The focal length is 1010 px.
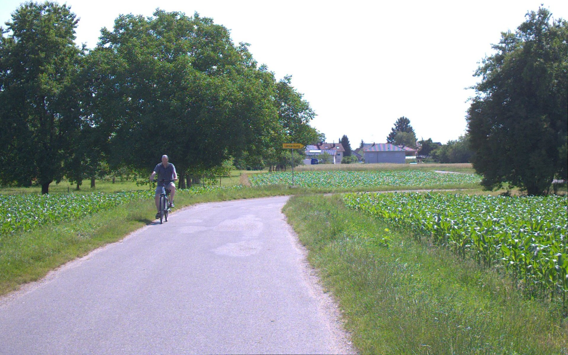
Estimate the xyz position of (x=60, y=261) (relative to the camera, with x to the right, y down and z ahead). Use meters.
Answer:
(-3.36, 1.33, 15.37)

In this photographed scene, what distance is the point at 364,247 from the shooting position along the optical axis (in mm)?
15446

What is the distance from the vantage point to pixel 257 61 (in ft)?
232

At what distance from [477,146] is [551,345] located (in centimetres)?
4825

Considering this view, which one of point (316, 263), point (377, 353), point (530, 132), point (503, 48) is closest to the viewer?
point (377, 353)

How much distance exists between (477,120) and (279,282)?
1776 inches

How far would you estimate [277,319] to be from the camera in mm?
10050

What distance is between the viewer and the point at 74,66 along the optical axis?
70162 mm

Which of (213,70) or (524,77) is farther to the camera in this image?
(213,70)

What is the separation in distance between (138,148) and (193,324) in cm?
5616

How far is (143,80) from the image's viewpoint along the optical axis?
65.2 meters

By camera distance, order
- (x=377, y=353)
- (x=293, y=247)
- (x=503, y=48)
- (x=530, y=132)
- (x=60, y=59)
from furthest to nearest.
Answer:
(x=60, y=59)
(x=503, y=48)
(x=530, y=132)
(x=293, y=247)
(x=377, y=353)

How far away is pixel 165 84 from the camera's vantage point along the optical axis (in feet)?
215

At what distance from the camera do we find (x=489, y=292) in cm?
1184

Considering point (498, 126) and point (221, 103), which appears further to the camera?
point (221, 103)

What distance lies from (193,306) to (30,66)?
62.4 m

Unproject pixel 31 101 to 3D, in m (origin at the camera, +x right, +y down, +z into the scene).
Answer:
(-16.88, -4.83, 68.15)

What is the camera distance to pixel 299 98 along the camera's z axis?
234 feet

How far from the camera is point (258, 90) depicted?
63891mm

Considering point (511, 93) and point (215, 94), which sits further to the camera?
point (215, 94)

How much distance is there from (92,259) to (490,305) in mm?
8495

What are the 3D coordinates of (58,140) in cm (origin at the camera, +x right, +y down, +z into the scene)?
(-1503, -219, 6804)

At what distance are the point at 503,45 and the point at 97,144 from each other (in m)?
27.0
